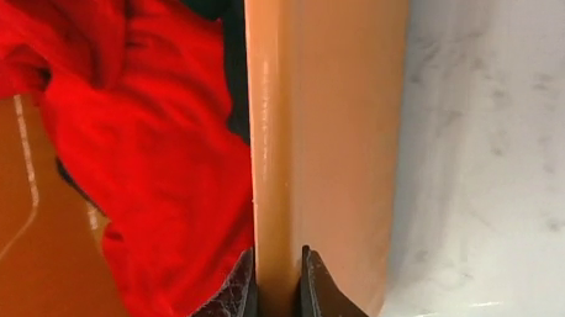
**Relative to my gripper, is the cloth located at x=33, y=14 on the left or the right?**
Left

**Tell me how far into the scene the cloth located at x=33, y=14 sits, measured from the camera. Report lengths in inches. Round it.**
10 inches

